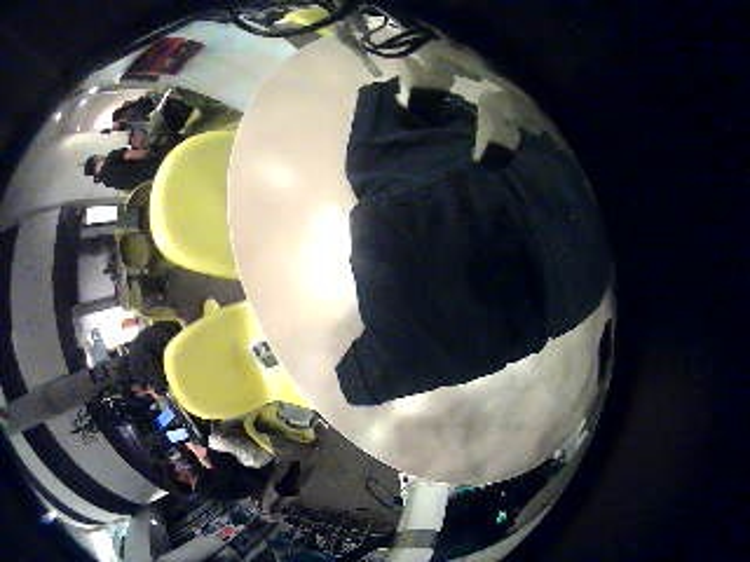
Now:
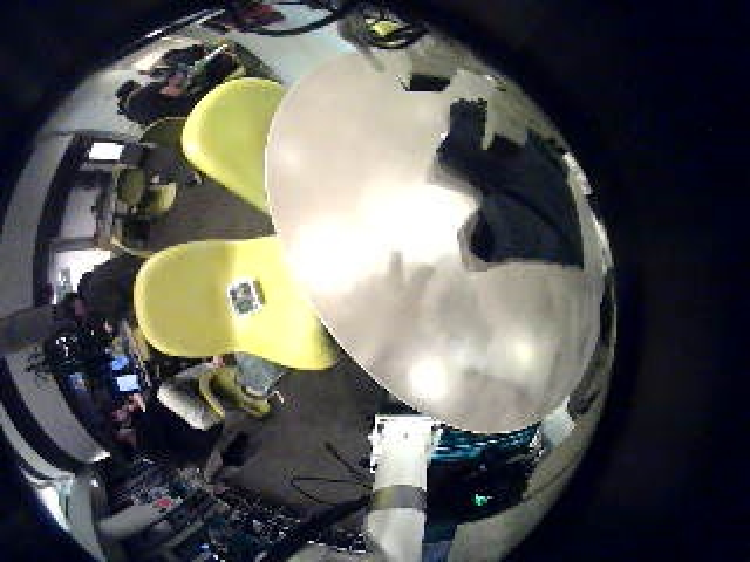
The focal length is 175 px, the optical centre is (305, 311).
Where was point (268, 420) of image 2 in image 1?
[316, 445]
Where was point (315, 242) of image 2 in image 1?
[308, 360]
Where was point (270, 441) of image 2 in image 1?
[321, 463]
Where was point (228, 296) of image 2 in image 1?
[252, 353]
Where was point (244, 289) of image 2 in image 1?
[265, 347]
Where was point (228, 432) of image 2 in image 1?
[280, 466]
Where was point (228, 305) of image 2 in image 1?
[254, 362]
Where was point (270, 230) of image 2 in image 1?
hidden
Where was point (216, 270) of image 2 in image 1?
[236, 334]
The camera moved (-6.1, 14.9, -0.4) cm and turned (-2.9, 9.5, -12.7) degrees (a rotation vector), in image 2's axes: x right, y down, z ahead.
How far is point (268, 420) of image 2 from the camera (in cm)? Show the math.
Match in image 1: (316, 445)
Lens distortion: too large to triangulate
Depth by eye ≈ 144.6 cm
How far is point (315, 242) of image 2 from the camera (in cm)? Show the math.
Match in image 1: (308, 360)
Lens distortion: small
Without the rotation = (308, 360) rotated by (2.9, -9.5, 12.7) degrees = (269, 348)
Parallax in y = 348 - 242 = 106 px
Pixels from centre = 348 - 311 = 37 px
Depth = (focal length × move down - pixels from centre × move ahead) / parallax = (175 × 14.9 - 37 × (-0.4)) / 106 = (2607.5 - (-14.8)) / 106 = 2622.3 / 106 = 24.7 cm
